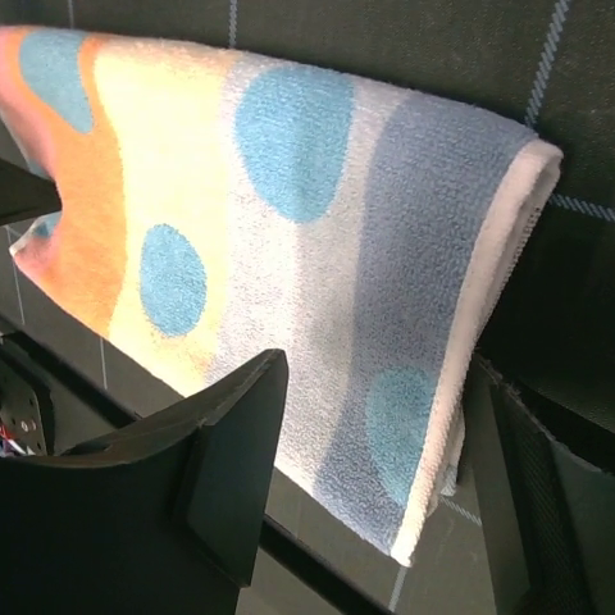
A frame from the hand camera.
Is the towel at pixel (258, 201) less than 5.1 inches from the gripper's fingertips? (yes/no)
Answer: Yes
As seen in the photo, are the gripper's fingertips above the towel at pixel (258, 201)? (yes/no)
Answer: No
